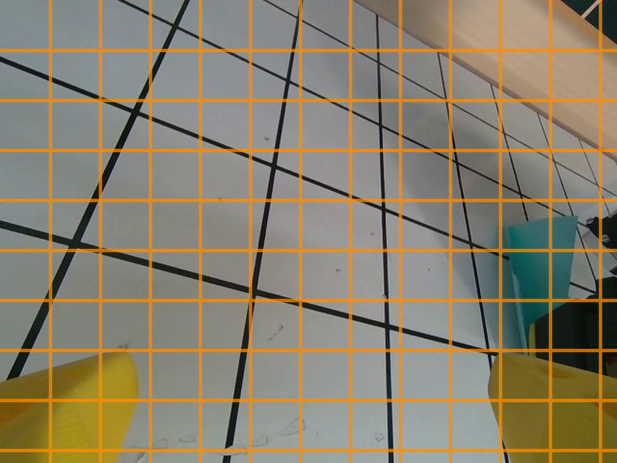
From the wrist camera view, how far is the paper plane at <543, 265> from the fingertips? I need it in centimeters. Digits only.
32.5
